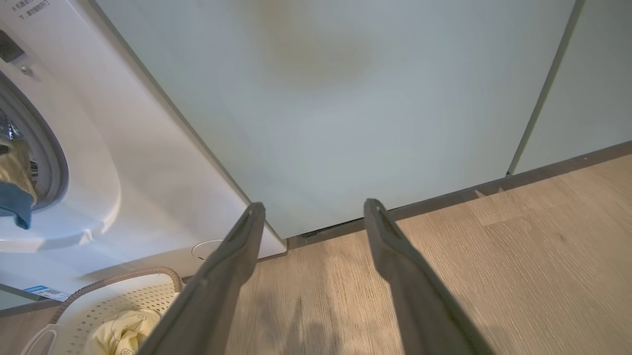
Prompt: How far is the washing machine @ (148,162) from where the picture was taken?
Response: 11.2 inches.

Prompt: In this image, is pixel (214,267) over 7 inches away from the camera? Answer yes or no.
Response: No.

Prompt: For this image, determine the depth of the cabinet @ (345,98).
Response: 10.2 inches.

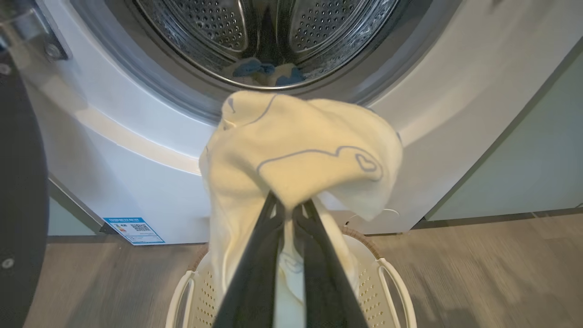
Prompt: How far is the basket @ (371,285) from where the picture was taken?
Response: 13.8 inches.

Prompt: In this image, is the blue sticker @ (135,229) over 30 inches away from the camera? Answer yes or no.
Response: No.

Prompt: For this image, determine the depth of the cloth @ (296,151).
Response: 3.8 inches.

